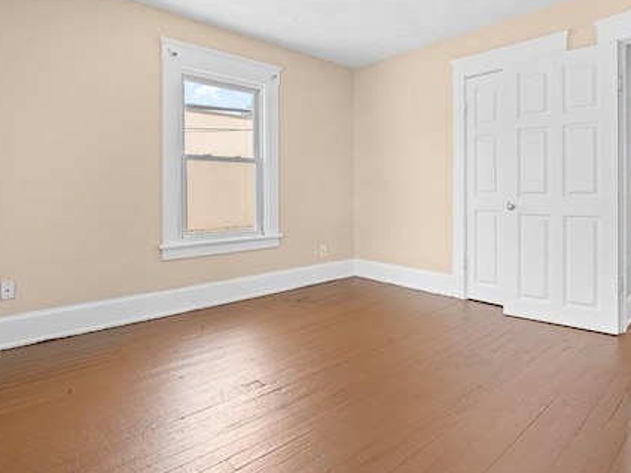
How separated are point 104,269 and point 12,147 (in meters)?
1.06

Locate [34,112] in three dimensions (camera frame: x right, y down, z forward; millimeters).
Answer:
(-1964, -893, 3140)

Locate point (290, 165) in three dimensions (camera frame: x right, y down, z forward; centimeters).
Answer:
(-25, -80, 467)

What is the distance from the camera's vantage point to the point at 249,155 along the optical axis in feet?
14.6

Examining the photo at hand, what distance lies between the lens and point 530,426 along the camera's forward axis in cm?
187

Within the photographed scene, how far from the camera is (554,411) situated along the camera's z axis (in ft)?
6.47

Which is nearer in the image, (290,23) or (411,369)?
(411,369)

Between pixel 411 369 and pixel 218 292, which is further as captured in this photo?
pixel 218 292

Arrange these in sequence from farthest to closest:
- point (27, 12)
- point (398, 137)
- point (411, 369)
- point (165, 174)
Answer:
point (398, 137) → point (165, 174) → point (27, 12) → point (411, 369)

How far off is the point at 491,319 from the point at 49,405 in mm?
3030

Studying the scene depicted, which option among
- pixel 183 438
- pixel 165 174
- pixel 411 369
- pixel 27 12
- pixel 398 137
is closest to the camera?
pixel 183 438

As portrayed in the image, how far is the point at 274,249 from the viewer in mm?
4591

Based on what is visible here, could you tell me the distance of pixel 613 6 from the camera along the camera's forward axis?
2.79m

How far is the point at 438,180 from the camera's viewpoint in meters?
4.27

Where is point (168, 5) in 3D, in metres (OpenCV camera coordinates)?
(-1.21, -1.95, 3.53)

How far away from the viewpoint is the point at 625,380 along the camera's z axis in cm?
224

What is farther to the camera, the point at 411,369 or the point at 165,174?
the point at 165,174

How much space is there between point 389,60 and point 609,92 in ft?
8.20

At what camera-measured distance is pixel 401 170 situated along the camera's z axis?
184 inches

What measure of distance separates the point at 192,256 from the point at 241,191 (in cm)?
87

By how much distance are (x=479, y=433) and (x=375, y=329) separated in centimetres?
149

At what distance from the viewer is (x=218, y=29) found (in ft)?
13.0

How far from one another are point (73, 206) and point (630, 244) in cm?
439
